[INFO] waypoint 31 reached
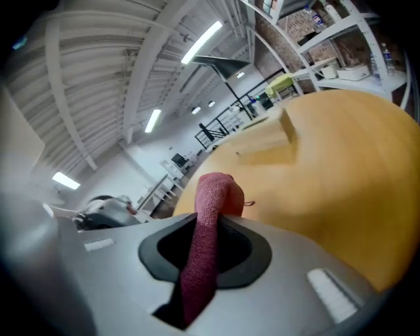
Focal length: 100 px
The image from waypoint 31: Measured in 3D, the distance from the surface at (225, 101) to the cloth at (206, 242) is 541 centimeters.
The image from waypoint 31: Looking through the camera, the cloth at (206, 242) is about 7 centimeters away.
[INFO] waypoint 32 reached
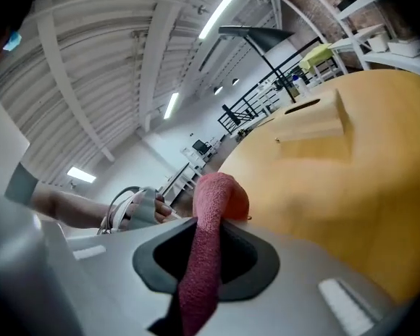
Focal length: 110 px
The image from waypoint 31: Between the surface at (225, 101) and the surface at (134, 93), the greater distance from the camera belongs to the surface at (225, 101).
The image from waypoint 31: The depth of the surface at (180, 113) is 499 centimeters.
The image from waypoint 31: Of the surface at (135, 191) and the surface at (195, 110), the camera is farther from the surface at (195, 110).
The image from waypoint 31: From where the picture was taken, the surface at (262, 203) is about 20 centimeters away.
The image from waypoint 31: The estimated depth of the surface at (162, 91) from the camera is 273 centimeters.
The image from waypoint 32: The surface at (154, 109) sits 326 centimeters from the camera.
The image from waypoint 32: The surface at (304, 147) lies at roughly 26 centimeters from the camera.
